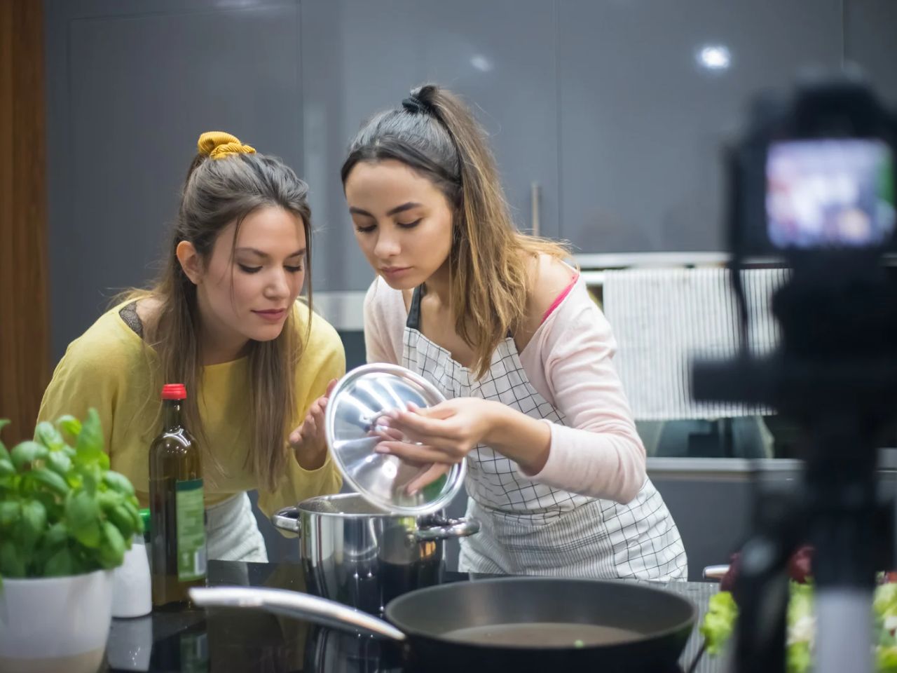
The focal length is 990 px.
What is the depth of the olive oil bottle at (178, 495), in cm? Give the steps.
Opposite edges: (174, 383), (179, 604)
Actual span ~ 24.9 cm
Apparent span = sqrt((179 - 174)**2 + (604 - 383)**2) = 221 px
Depth = focal length * actual span / apparent span = 990 * 24.9 / 221 = 111.5 cm
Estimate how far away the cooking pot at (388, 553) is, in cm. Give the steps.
Opposite edges: (272, 523), (444, 560)
Actual span ~ 17.4 cm
Apparent span = sqrt((444 - 272)**2 + (560 - 523)**2) = 176 px
Depth = focal length * actual span / apparent span = 990 * 17.4 / 176 = 97.9 cm
